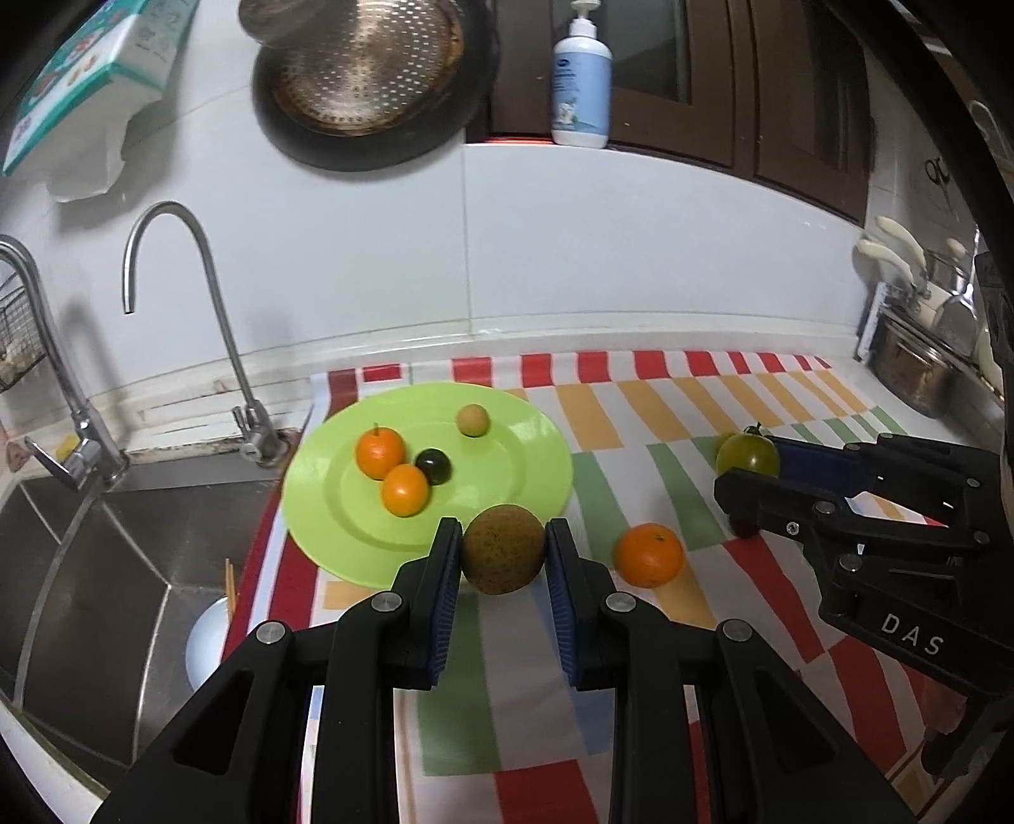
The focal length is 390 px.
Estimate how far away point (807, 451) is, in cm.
12.5
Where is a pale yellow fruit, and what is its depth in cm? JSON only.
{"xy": [473, 419], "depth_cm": 32.0}
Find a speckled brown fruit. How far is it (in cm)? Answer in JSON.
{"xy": [504, 547], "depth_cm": 10.6}
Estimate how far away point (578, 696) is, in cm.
16.4
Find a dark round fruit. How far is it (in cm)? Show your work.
Pixel: (433, 464)
Edge pixels: (423, 450), (446, 482)
Size in the image = √((446 - 423)² + (482 - 450)²) = 39 px
Real size ≈ 2.9 cm
Depth = focal length · real size / size in the image = 390 · 2.9 / 39 = 29.0 cm
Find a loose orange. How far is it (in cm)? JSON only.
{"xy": [650, 556], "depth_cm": 20.2}
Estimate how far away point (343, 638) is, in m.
0.064
